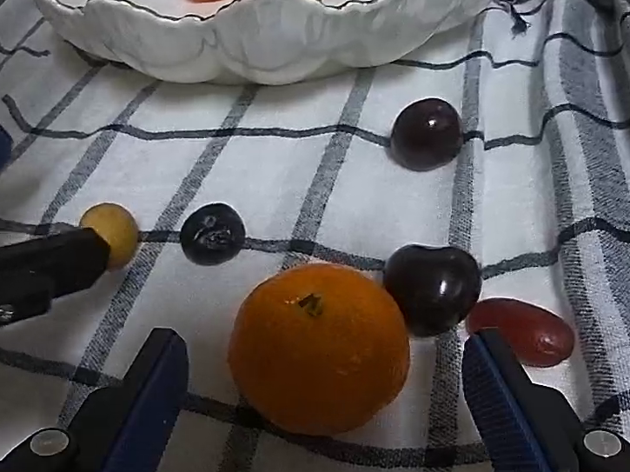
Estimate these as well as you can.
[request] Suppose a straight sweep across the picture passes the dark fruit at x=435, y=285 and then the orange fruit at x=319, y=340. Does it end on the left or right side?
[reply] left
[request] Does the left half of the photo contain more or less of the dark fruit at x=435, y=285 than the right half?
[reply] less
